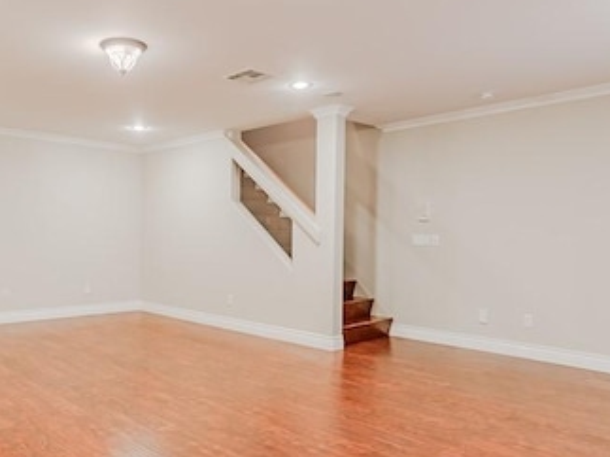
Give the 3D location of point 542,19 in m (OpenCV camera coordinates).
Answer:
(1.39, -1.27, 3.65)

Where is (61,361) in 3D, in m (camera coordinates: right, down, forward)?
(-2.23, 1.22, 4.46)

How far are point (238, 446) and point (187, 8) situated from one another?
2.55 metres

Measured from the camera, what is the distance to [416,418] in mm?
3679

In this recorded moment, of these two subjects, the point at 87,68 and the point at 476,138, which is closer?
the point at 87,68

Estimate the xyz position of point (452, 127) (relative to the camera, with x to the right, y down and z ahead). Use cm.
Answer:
(153, -111, 634)

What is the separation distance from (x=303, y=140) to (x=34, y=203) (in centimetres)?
373

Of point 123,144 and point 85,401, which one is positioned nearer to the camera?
point 85,401

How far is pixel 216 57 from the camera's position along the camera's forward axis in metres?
3.93

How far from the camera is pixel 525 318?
19.1ft

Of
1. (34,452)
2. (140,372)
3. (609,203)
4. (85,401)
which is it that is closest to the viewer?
(34,452)

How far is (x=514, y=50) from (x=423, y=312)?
3.18m

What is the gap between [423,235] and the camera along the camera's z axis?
6469 mm

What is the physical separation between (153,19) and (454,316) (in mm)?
4553

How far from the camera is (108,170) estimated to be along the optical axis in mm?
7392

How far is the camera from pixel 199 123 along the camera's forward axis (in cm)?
627

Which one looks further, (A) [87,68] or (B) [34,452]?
(A) [87,68]

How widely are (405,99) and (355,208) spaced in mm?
1803

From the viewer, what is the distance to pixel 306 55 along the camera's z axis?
4.01m

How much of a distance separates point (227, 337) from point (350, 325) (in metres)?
1.40

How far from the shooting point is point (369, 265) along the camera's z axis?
22.6 ft

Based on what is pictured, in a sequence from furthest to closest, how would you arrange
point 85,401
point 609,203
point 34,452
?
point 609,203
point 85,401
point 34,452

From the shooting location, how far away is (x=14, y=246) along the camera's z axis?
20.5ft
